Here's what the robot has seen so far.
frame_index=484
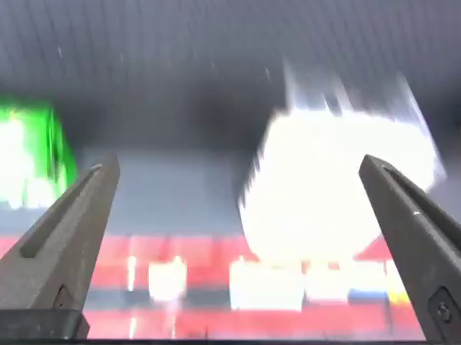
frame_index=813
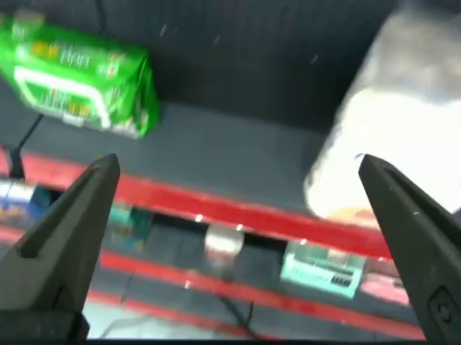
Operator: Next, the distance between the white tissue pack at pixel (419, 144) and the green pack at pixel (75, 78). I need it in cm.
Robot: Close to 34.5 cm.
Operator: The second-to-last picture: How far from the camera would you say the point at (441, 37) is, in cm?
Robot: Looks like 52.3 cm.
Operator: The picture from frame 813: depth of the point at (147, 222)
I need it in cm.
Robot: Roughly 70.9 cm from the viewpoint.
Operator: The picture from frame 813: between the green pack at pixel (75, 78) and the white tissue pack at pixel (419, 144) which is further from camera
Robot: I'd go with the green pack.
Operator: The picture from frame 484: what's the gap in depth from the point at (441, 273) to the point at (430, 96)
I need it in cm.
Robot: Looks like 53.2 cm.
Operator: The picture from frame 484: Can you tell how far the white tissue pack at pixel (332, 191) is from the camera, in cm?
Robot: It's 29.3 cm away.
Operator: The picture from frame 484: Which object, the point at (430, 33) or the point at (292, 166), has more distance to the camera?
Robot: The point at (430, 33) is the more distant one.
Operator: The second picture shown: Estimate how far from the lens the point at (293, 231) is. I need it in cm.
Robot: Approximately 39.7 cm.
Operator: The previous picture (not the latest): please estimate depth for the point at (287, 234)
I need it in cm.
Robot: Depth: 36.0 cm.
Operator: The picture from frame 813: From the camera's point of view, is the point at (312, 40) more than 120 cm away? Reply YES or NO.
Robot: NO
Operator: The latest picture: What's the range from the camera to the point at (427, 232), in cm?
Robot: About 8.8 cm from the camera.
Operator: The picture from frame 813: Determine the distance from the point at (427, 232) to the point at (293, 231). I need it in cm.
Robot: They're about 31.5 cm apart.
